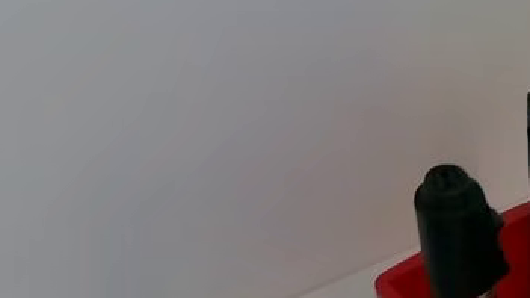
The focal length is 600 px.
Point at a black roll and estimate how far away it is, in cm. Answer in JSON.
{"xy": [459, 226], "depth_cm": 29.9}
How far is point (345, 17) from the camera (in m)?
0.427
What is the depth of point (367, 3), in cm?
42.9
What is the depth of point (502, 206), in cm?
55.1
